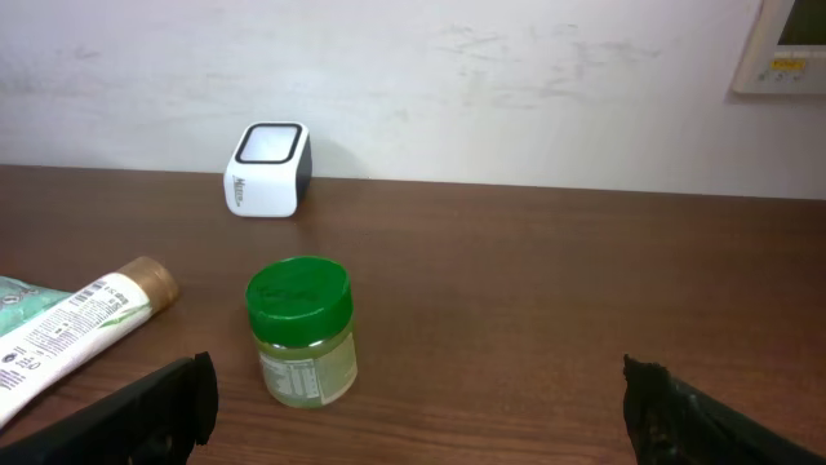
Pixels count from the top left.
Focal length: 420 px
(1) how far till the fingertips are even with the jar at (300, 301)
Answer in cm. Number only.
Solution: 14.2
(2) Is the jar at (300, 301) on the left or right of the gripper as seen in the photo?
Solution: left
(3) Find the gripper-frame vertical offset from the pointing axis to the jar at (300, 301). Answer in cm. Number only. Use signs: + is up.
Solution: -7.4
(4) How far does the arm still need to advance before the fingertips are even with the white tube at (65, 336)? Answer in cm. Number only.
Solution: 16.4
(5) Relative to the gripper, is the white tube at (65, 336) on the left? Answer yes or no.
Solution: Yes.
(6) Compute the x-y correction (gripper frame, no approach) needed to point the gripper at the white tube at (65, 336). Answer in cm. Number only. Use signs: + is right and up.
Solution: -24.6, -12.0
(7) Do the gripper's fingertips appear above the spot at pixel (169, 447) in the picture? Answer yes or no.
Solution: Yes.
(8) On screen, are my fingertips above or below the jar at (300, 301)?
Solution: Below.
